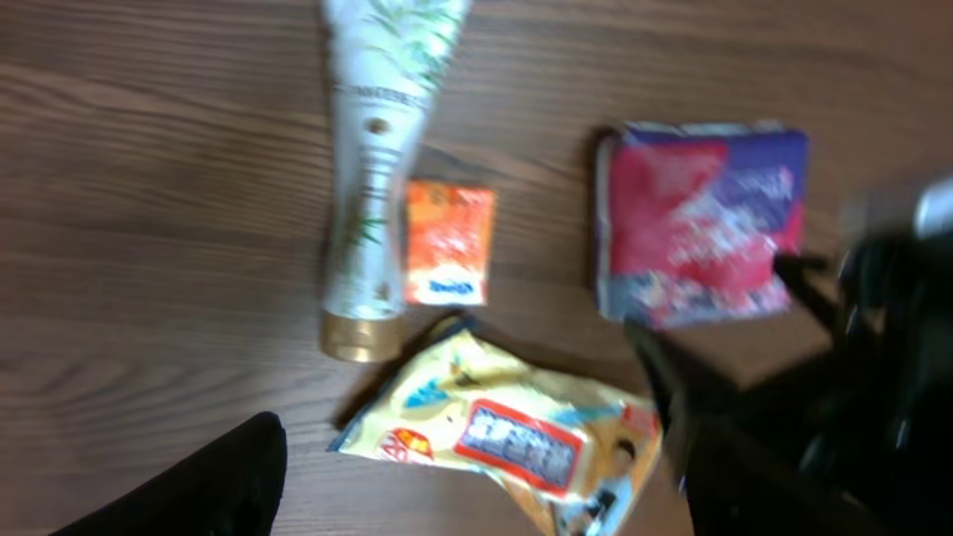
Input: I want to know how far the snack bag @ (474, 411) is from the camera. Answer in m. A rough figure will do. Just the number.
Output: 0.32
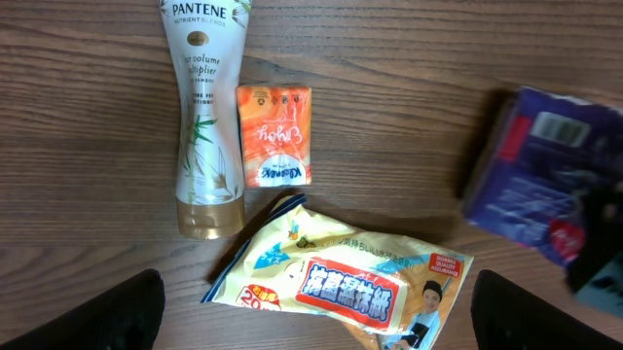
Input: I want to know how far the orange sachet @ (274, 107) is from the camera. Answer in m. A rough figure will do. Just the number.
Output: 0.22
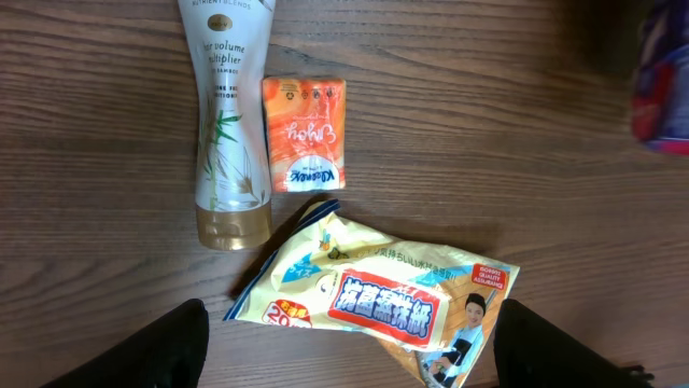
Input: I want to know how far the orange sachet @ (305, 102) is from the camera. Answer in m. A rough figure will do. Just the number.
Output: 0.22
